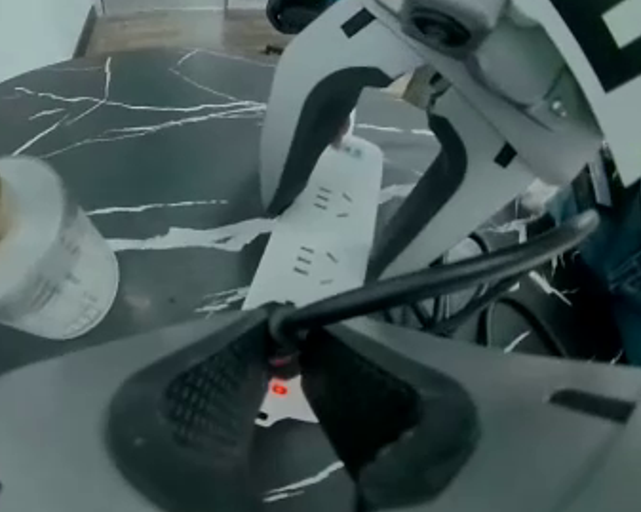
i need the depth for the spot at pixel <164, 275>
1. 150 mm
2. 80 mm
1

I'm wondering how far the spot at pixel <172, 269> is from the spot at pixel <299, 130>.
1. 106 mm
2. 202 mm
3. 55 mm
1

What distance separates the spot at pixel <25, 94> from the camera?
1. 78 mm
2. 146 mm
2

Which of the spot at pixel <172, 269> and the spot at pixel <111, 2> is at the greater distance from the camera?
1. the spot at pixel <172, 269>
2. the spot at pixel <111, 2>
2

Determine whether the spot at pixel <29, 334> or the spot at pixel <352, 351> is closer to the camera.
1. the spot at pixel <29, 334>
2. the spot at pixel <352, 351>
2

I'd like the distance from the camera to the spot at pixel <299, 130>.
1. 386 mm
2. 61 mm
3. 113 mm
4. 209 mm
3

